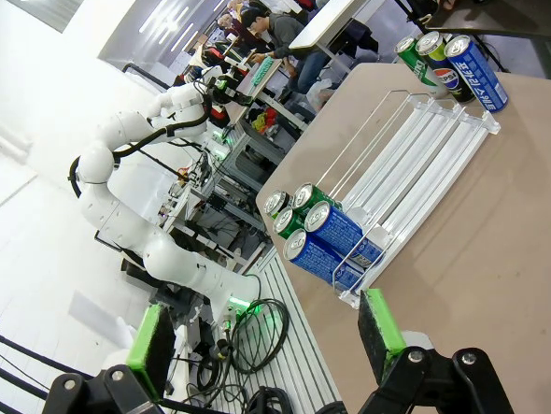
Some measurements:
The distance from the camera to point (412, 226) is 502 millimetres.
The distance from the camera to point (372, 236) comes out to 502 millimetres.
Of point (131, 63) and point (261, 409), the more remote from the camera is point (131, 63).
From the viewpoint of this photo, point (32, 340) is 2053 millimetres away.
Point (371, 197) sits 628 millimetres from the camera.
